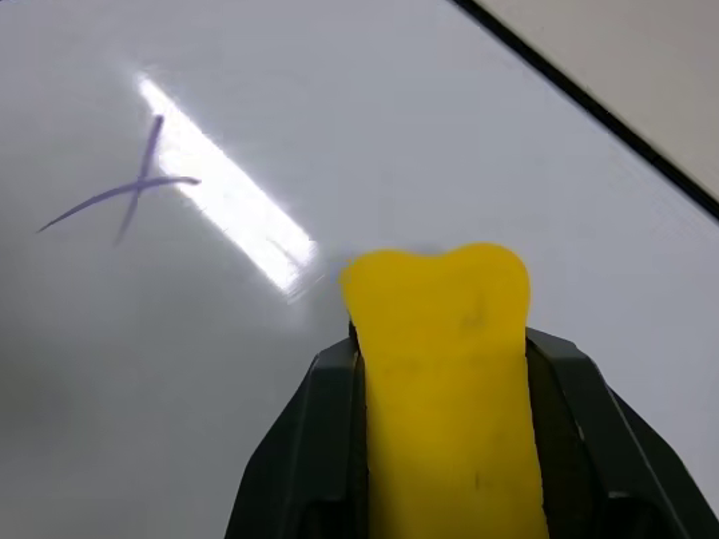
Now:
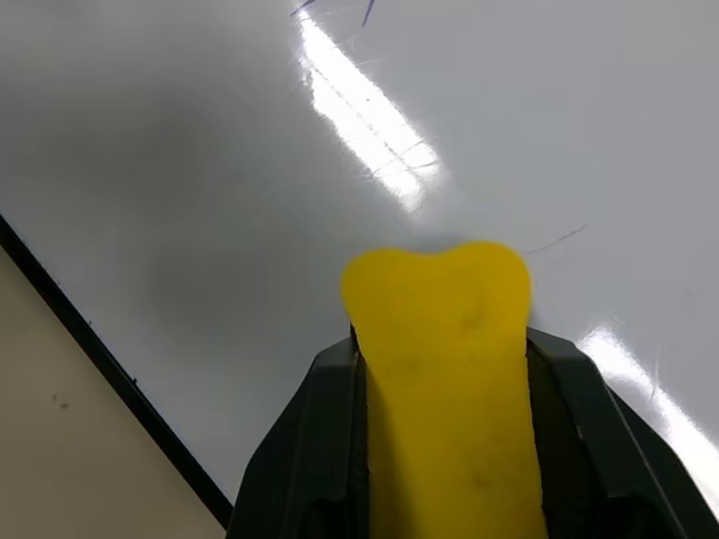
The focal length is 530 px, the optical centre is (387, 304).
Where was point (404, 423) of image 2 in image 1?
moved
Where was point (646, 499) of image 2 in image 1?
on the gripper
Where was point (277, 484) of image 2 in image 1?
on the gripper
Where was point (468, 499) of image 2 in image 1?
moved
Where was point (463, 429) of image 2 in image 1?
moved
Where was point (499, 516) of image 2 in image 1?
moved
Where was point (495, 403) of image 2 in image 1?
moved
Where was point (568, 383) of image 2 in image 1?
on the gripper
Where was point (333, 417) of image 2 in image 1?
on the gripper
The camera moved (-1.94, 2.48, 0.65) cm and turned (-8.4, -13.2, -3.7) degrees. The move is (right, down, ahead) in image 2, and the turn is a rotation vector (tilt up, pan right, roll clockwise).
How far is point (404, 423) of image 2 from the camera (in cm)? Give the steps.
Match in image 1: it moved, so can't triangulate
Depth by eye ~ 8.4 cm
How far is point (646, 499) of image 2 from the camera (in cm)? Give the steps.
Match in image 1: it moves with the camera, so can't triangulate
Depth by eye ~ 6.1 cm
